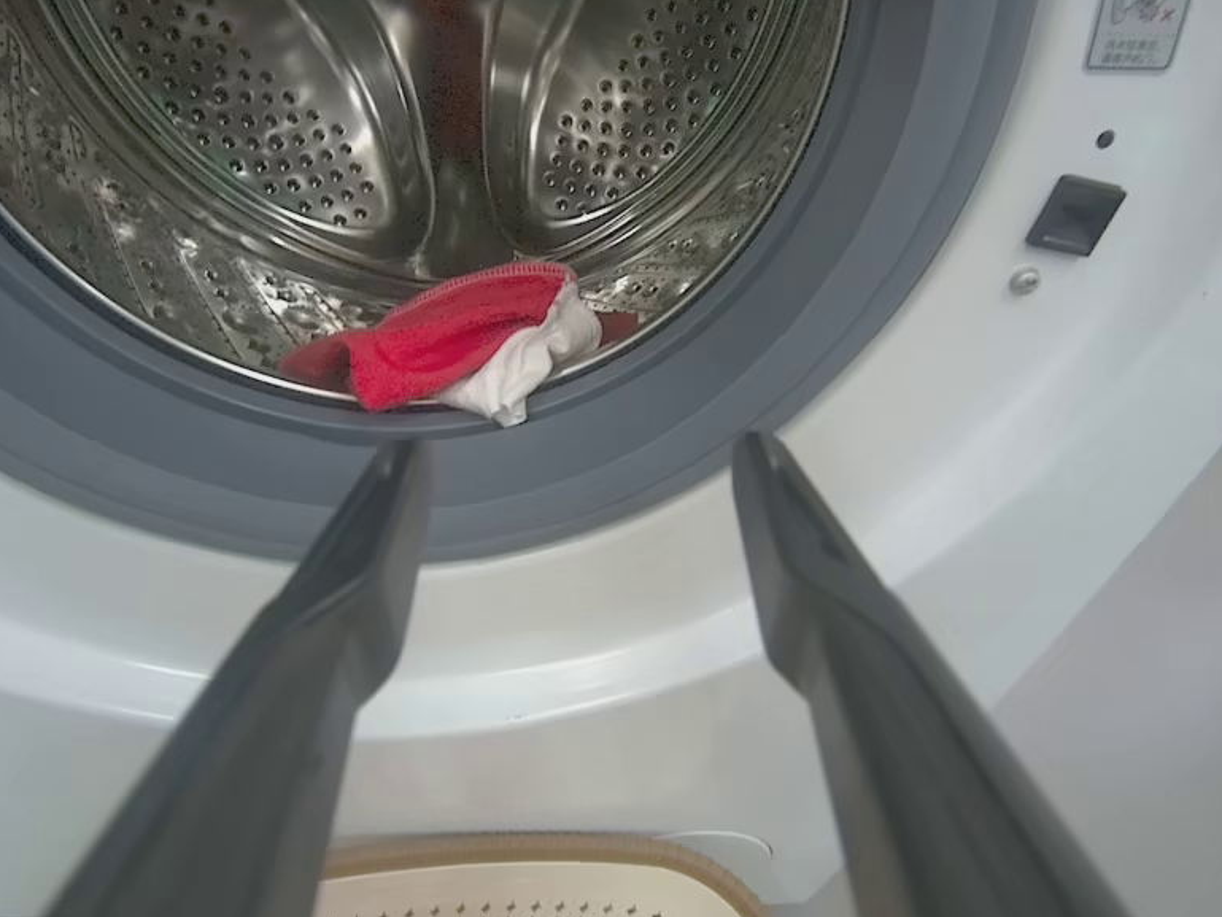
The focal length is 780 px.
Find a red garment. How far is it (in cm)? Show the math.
Position in the image: (434, 340)
Edge pixels: (334, 385), (566, 281)
Span in pixels = √((566 - 334)² + (385 - 281)²) = 254 px
True span ≈ 10.3 cm
Depth = focal length × true span / span in pixels = 780 × 10.3 / 254 = 31.6 cm
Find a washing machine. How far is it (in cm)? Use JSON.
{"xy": [965, 78], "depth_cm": 18.9}
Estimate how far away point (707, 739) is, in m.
0.331
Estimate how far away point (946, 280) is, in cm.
22.7
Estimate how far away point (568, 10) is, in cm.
48.4
